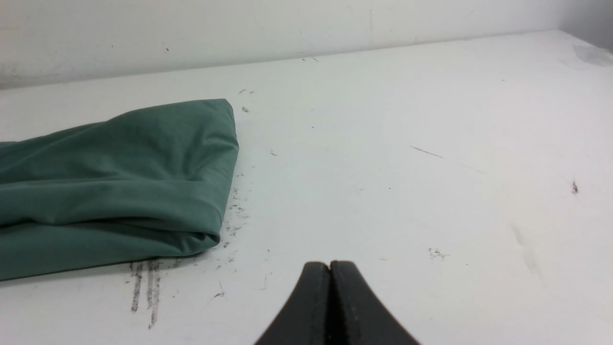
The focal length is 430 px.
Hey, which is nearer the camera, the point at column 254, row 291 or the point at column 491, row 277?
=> the point at column 491, row 277
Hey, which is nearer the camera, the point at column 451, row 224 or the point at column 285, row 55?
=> the point at column 451, row 224
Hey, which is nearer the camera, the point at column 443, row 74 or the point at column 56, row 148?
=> the point at column 56, row 148
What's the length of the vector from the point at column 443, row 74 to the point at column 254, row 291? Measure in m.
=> 0.450 meters
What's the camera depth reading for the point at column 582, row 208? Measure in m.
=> 0.367 meters
